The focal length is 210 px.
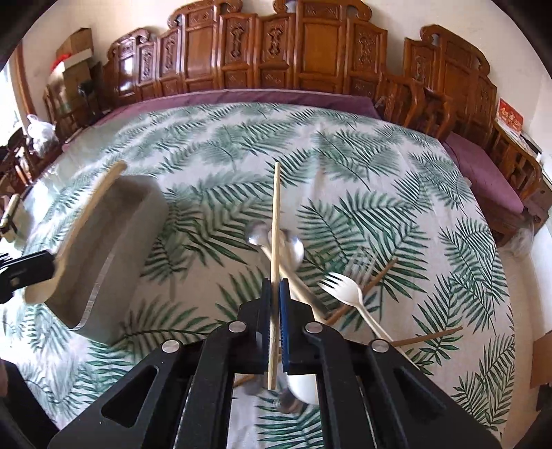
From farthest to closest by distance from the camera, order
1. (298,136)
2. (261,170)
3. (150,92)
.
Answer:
(150,92) > (298,136) > (261,170)

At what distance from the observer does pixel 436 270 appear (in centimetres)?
20.5

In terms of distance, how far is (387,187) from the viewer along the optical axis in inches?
11.55

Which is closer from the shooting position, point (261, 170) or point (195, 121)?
point (261, 170)

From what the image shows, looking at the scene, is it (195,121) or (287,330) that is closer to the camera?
(287,330)

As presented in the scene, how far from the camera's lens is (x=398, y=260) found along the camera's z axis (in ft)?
0.711

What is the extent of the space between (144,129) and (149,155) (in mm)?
200

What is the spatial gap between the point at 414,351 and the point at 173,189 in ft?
1.224

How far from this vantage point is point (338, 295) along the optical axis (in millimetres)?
181

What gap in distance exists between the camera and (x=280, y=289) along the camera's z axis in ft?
0.365

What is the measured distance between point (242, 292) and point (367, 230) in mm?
162

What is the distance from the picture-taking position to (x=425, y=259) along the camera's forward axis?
0.215 metres

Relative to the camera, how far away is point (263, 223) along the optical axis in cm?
24.9

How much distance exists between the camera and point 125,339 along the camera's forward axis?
161 mm

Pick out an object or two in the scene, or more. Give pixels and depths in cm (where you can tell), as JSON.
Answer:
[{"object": "white plastic fork", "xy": [345, 288], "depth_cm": 18.0}, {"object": "light wooden chopstick", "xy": [275, 221]}, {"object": "palm-leaf cloth", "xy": [345, 155], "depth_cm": 34.1}]

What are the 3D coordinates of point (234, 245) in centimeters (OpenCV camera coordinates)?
(-4.4, 1.4, 23.2)

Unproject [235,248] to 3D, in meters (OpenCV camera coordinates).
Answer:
(-0.043, 0.016, 0.230)

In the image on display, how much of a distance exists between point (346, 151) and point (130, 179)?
35.6 centimetres
